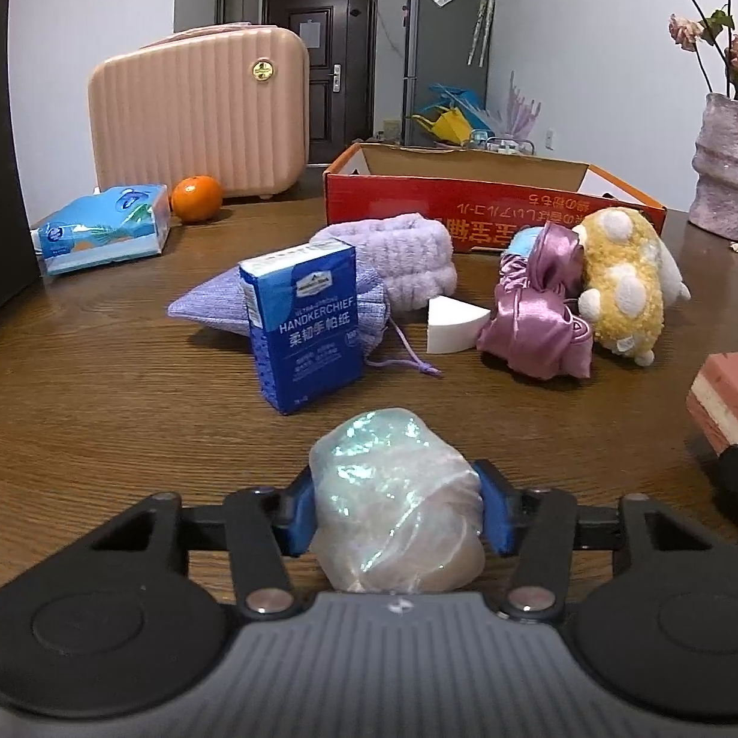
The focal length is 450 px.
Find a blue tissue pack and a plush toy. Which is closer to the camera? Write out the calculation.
Blue tissue pack: at (300, 292), depth: about 19.4 cm
Plush toy: at (632, 276), depth: about 24.0 cm
Comparison: 19.4 < 24.0
Closer to the camera: blue tissue pack
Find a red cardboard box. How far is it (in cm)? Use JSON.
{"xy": [486, 195], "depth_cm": 36.6}
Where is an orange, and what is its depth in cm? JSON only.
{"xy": [196, 198], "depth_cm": 45.5}
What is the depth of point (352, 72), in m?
3.916
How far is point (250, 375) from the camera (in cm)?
24.3
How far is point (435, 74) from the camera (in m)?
2.567
